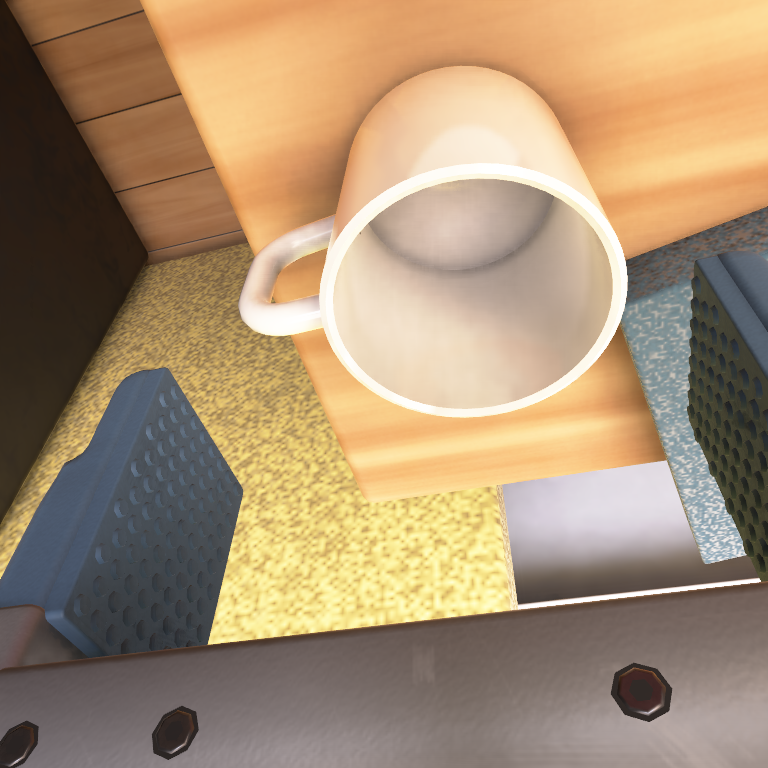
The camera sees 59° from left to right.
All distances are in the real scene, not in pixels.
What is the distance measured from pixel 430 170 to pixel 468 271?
117mm

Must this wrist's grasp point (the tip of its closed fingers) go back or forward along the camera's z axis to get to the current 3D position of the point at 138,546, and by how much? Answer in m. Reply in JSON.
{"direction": "back", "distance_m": 0.022}

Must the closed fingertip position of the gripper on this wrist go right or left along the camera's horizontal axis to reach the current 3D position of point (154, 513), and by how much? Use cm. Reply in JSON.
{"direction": "left", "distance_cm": 4.8}

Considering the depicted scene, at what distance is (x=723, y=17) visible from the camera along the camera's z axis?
0.227m

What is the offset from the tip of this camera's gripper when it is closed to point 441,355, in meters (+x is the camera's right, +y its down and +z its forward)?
(0.012, -0.012, 0.116)

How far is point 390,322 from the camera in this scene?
24.9cm

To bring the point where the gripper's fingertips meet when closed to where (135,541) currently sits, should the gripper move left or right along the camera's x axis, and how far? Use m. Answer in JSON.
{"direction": "left", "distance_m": 0.049}

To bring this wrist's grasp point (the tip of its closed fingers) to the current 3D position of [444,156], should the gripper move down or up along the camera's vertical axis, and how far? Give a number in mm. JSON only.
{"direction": "up", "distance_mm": 61}

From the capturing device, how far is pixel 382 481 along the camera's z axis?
1.287ft

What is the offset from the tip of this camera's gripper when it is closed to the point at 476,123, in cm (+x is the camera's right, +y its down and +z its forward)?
(1.7, -7.6, 6.1)

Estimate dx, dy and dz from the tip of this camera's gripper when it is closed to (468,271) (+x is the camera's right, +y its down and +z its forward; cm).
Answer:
(2.6, -4.9, 15.6)

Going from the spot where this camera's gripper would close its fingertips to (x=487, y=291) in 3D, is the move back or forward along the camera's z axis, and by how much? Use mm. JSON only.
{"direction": "forward", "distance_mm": 142}

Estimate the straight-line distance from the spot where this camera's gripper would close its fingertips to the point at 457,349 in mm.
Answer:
121

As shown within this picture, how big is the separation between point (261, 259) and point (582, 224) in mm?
114

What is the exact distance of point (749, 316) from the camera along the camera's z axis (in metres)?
0.096

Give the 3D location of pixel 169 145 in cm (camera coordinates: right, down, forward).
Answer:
(-31.9, -35.5, 100.3)

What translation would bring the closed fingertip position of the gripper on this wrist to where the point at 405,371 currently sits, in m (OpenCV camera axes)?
(-0.002, -0.006, 0.104)

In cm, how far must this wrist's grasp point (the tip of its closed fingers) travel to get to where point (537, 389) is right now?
10.0

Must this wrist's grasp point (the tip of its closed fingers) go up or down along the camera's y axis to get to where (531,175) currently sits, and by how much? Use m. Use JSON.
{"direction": "up", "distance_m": 0.055}

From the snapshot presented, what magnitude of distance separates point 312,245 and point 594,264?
0.345 ft
